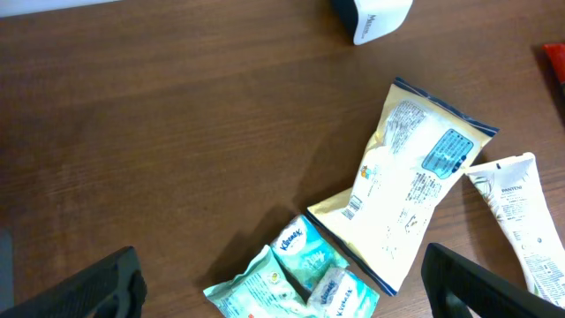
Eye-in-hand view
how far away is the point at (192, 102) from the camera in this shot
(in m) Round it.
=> 0.37 metres
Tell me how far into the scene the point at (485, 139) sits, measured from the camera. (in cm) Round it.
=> 32 centimetres
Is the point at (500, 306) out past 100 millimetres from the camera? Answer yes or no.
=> No
